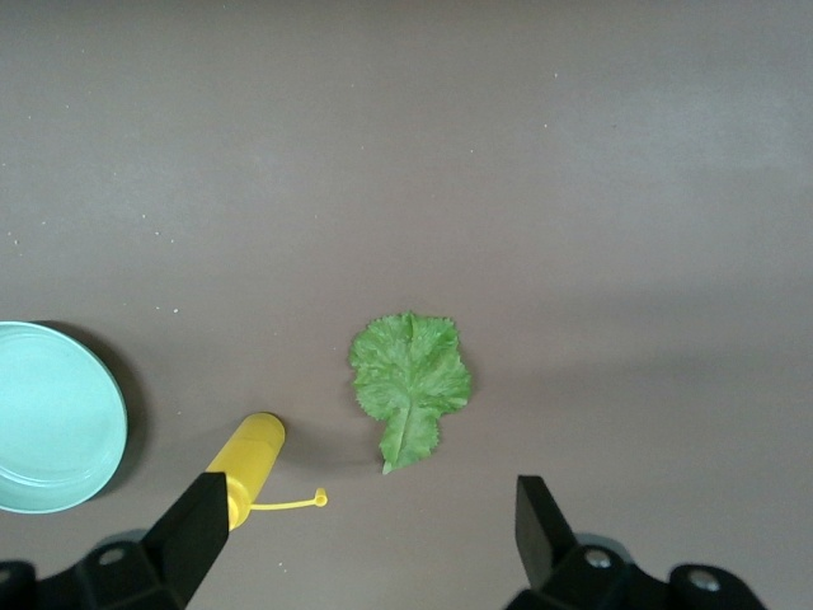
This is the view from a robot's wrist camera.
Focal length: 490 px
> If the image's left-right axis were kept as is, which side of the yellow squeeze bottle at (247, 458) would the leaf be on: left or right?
Right.
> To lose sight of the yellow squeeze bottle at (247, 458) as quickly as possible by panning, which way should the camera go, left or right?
Right.
